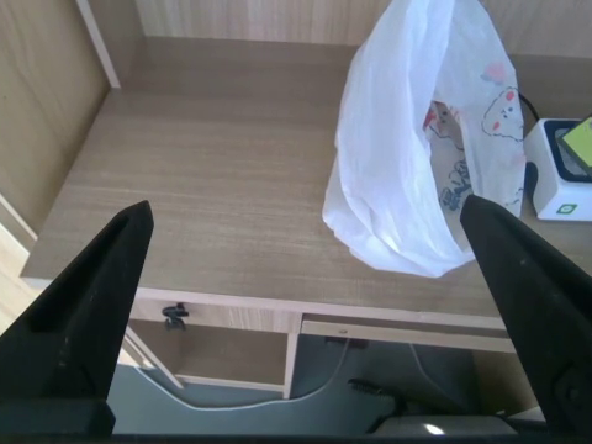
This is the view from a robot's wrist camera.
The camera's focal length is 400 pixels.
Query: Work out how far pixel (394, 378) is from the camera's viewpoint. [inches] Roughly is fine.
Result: The depth is 42 in.
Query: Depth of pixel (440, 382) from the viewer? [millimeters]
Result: I'd say 1054 mm.
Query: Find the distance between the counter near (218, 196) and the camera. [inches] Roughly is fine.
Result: I'd say 19 in.
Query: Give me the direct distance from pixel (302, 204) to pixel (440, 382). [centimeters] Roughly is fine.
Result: Around 80 cm.
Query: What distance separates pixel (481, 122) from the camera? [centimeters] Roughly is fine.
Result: Close to 53 cm.
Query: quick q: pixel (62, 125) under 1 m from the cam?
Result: yes
